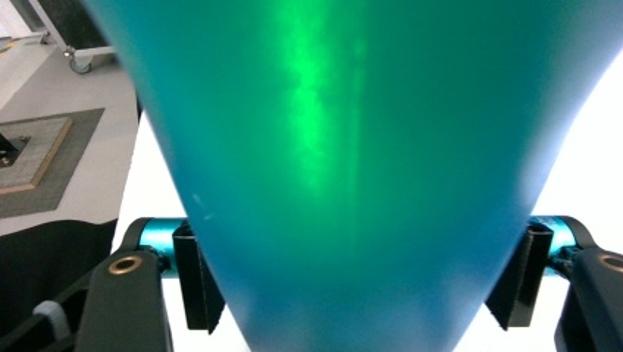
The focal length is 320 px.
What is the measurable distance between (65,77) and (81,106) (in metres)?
0.376

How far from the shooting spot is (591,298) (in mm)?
60

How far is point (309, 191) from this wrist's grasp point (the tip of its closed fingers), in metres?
0.070

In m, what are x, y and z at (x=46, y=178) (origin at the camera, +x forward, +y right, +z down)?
(1.171, -0.979, 0.011)

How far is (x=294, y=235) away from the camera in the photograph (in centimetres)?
4.8

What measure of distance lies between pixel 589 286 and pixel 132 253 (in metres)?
0.094

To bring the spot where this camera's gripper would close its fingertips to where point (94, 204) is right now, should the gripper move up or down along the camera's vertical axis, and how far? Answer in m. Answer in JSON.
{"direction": "down", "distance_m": 0.093}

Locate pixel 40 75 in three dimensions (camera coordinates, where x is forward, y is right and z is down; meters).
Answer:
(1.741, -1.488, -0.549)

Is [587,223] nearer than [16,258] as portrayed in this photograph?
Yes

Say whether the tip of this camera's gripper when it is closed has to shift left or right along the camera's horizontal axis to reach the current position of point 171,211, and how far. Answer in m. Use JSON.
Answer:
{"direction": "left", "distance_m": 0.093}

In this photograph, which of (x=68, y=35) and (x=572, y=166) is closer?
(x=572, y=166)

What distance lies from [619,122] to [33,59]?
2586 mm

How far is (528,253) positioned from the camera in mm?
77

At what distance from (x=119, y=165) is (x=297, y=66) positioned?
1381 mm

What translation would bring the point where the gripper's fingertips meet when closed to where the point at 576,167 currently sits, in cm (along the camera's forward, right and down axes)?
(8.1, 15.4, -1.1)

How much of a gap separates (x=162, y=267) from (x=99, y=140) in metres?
1.508

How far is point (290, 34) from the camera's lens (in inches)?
1.31

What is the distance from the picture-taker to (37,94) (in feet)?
5.220

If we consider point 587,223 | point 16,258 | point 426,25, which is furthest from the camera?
point 16,258

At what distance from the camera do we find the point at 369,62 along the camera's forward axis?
0.111 ft

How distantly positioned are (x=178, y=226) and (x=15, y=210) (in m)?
1.386

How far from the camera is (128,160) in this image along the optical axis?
1224 mm

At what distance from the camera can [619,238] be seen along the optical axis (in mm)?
160

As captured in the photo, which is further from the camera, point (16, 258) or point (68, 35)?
point (68, 35)

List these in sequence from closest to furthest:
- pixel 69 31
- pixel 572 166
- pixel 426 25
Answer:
1. pixel 426 25
2. pixel 572 166
3. pixel 69 31

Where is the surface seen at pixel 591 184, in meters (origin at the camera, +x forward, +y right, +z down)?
(0.185, 0.164, 0.005)

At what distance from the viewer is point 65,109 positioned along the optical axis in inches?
58.50
